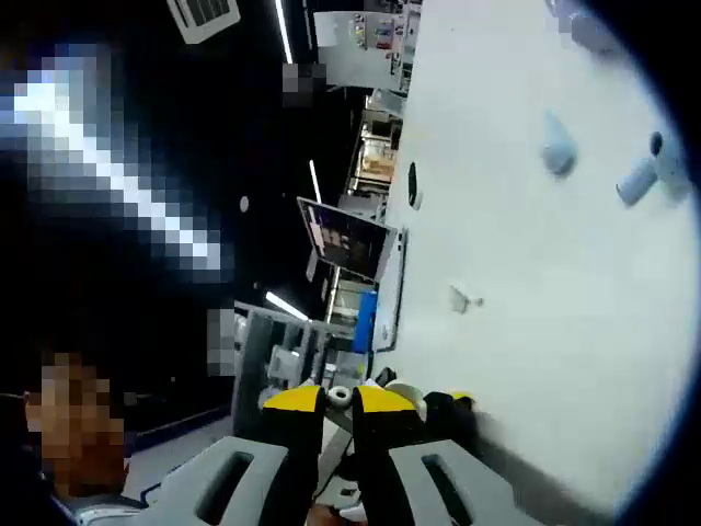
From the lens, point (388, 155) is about 202 inches away.
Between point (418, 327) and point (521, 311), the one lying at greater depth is point (418, 327).
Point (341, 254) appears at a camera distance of 29 inches.
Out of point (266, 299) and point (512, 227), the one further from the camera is point (266, 299).
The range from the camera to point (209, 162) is 83 inches.
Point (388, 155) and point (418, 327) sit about 232 inches from each other.
